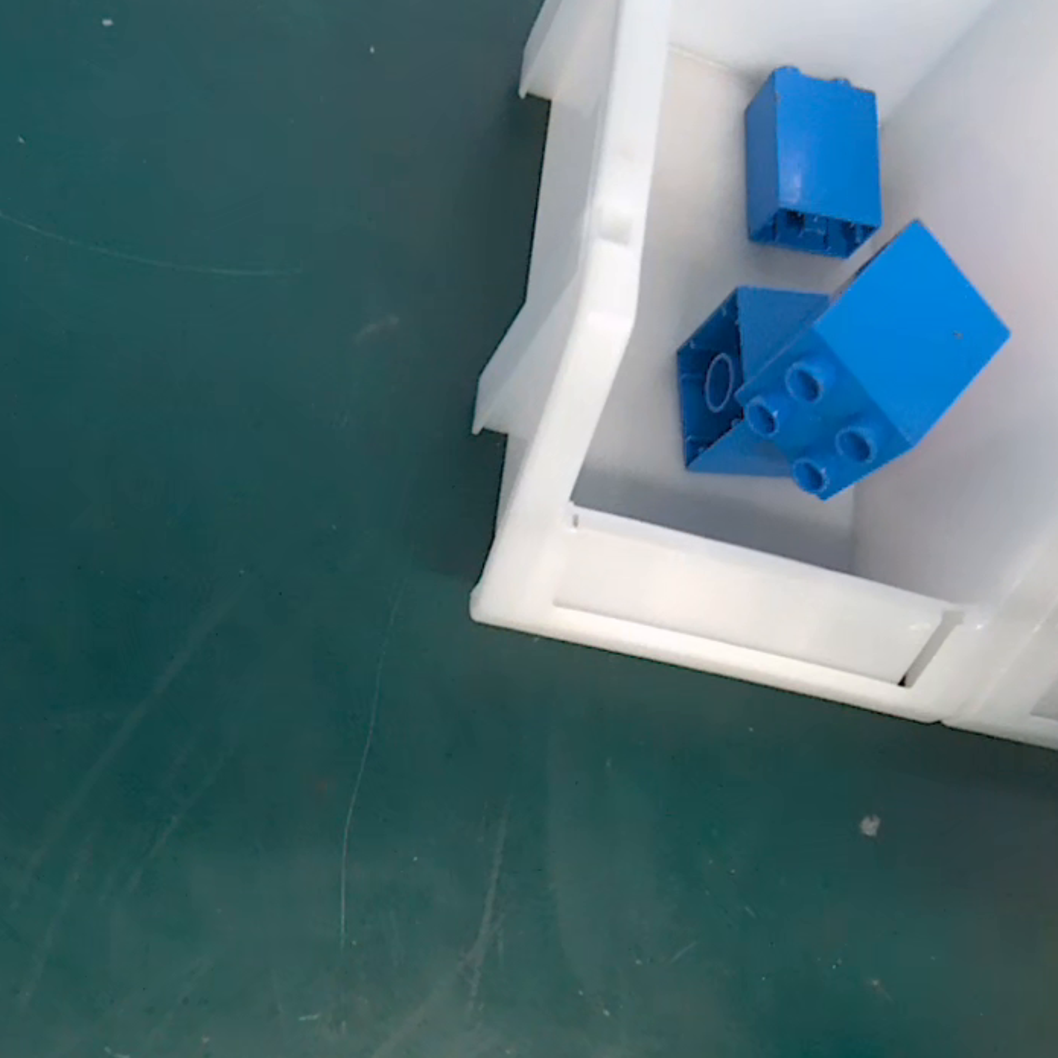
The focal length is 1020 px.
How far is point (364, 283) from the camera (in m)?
0.26
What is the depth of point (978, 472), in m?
0.24
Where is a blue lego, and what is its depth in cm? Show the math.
Pixel: (809, 122)
Edges: (747, 164), (879, 161)
Size in pixels = sqrt((879 - 747)**2 + (164 - 161)**2) = 132 px
True size ~ 3.6 cm
Distance from the camera = focal length * true size / size in pixels = 1020 * 3.6 / 132 = 27.8 cm
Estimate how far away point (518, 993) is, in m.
0.24
